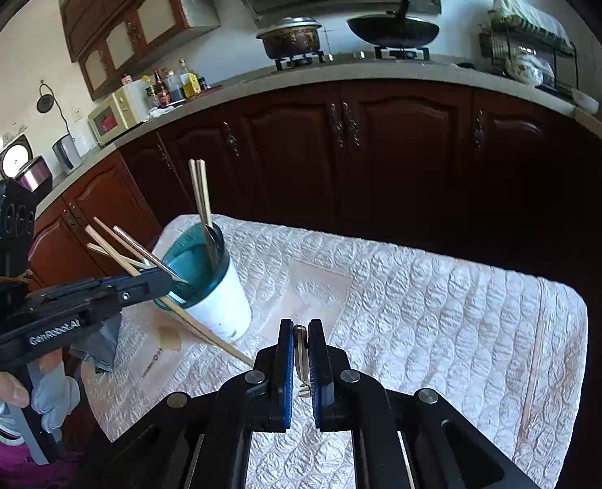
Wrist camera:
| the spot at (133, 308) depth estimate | 0.414 meters. |
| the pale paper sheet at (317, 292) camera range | 0.355 meters. |
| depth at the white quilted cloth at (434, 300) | 0.280 meters. |
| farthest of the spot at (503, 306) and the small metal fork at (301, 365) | The spot at (503, 306). |
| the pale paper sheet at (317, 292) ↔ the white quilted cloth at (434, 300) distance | 0.165 meters. |
